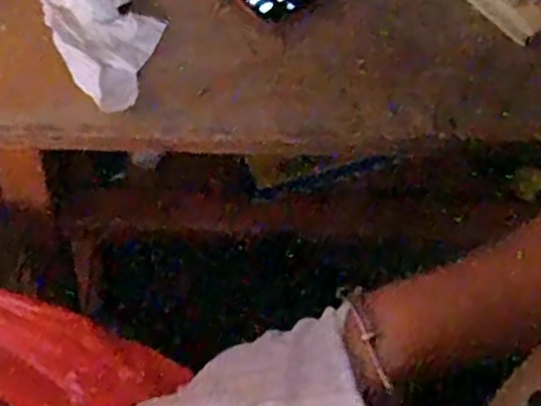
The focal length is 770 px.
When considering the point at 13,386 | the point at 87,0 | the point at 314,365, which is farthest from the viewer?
the point at 13,386

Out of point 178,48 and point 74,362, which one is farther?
point 74,362

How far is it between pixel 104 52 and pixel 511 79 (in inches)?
9.91

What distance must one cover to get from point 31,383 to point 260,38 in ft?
0.926

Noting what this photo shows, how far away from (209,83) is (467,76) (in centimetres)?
16.0

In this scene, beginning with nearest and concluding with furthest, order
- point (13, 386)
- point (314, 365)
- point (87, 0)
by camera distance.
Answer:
1. point (314, 365)
2. point (87, 0)
3. point (13, 386)

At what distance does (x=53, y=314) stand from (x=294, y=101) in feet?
0.719

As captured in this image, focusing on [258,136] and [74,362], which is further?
[74,362]

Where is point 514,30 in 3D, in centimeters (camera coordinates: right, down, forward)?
(15.6, -11.2, 50.3)

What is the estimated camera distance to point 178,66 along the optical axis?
1.530ft

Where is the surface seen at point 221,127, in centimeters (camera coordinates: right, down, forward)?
(-2.9, -4.4, 45.1)

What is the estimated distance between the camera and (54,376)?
0.539 metres

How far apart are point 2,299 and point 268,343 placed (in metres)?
0.198

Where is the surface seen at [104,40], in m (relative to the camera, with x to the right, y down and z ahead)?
(-0.099, -0.097, 0.447)

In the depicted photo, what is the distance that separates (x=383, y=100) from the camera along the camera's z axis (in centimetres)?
47.5

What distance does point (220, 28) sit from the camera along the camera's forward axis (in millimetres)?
478

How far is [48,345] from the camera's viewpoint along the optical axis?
0.530 metres

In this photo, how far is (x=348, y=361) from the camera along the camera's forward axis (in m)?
0.379

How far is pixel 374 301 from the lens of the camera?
0.403 m

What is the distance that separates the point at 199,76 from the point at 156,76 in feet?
0.086

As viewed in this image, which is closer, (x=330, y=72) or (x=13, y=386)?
(x=330, y=72)

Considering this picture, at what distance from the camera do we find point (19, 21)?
46.1 cm

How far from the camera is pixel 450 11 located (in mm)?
502
